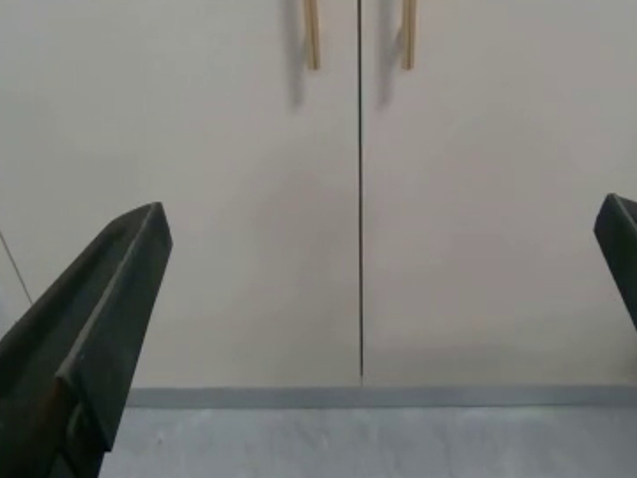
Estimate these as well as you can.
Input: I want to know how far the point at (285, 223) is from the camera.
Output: roughly 627 millimeters
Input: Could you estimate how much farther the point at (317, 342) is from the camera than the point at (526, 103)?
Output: roughly 200 millimeters
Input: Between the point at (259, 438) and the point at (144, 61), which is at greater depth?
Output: the point at (259, 438)
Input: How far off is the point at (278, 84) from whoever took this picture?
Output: roughly 534 millimeters
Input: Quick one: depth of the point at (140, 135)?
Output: roughly 571 millimeters
